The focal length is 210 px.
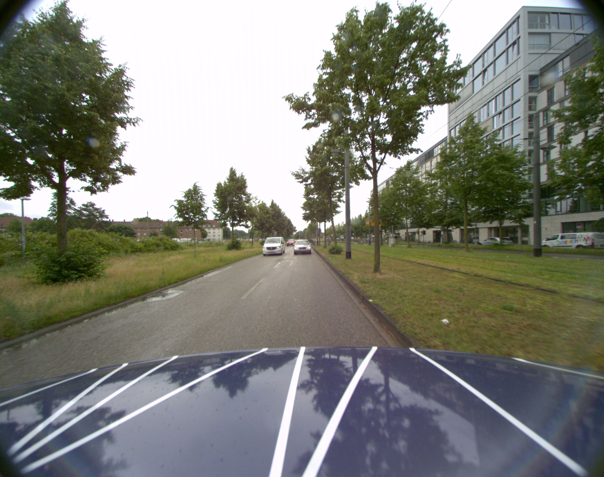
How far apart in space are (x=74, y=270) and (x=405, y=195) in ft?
98.7

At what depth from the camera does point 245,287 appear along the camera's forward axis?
306 inches

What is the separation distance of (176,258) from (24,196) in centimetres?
962

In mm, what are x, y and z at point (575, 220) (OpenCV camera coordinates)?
(39075, -2592, 30087)

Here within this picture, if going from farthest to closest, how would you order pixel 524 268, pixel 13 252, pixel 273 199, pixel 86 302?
pixel 273 199 > pixel 13 252 > pixel 524 268 > pixel 86 302

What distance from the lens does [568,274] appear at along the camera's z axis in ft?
25.8

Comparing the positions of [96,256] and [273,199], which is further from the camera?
[273,199]

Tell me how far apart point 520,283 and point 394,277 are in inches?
144

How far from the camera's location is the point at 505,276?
793 cm

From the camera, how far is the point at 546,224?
33.8 meters

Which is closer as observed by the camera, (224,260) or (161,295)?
(161,295)

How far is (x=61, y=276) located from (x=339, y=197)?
76.0 ft

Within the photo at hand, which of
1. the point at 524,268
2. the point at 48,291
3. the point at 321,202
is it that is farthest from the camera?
the point at 321,202

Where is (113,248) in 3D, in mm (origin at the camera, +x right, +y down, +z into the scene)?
(-18276, 921, 20698)

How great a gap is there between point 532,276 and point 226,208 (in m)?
26.5

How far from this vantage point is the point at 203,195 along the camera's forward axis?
60.3ft

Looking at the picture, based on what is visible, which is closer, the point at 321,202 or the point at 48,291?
the point at 48,291

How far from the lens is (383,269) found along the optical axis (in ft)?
33.4

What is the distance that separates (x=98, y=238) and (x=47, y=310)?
21505mm

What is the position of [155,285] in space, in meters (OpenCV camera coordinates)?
(-5.23, 1.67, 7.58)

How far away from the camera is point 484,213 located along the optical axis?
28917 millimetres

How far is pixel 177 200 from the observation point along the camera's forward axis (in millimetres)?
17201

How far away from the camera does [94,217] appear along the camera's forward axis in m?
78.7
